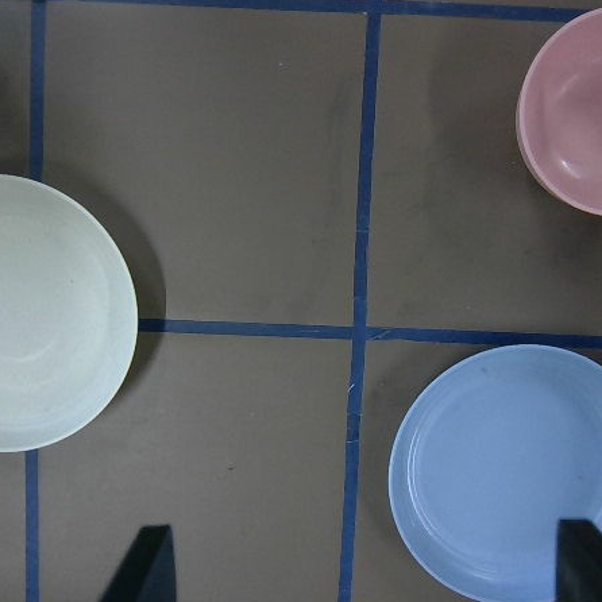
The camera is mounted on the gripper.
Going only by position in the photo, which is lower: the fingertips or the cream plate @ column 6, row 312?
The fingertips are lower in the photo.

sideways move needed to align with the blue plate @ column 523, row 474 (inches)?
5.9 inches right or so.

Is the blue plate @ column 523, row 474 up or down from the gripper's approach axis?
Move the gripper down.

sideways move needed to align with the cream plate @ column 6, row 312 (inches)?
9.6 inches left or so.

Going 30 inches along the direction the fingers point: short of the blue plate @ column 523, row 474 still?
nope

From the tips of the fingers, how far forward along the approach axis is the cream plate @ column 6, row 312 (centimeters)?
31.5 centimeters ahead.

